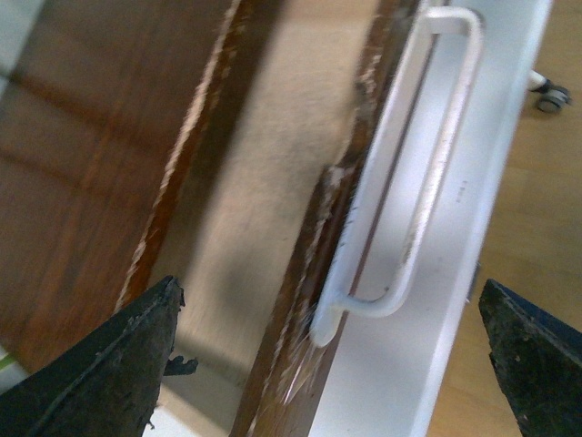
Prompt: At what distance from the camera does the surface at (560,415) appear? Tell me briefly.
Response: Looks like 2.8 in.

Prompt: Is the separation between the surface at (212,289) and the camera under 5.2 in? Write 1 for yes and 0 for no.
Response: 0

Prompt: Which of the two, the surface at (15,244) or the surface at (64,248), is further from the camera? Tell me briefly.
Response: The surface at (15,244).

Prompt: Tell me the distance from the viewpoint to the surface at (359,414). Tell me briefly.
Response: Approximately 12.4 in.

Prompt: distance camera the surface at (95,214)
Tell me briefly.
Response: About 8.3 in.

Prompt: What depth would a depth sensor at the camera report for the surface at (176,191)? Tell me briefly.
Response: Estimated at 7.2 in.

